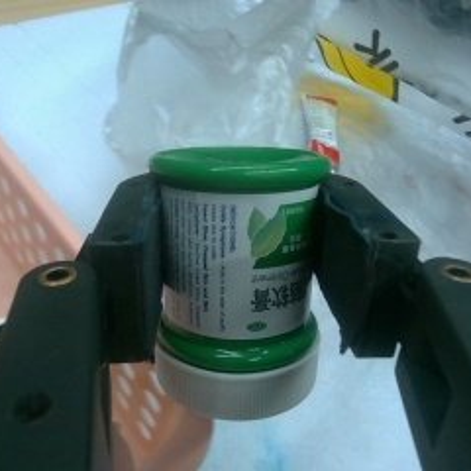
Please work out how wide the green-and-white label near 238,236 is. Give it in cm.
Approximately 3.2 cm.
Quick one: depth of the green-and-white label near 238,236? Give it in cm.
Approximately 8.9 cm.
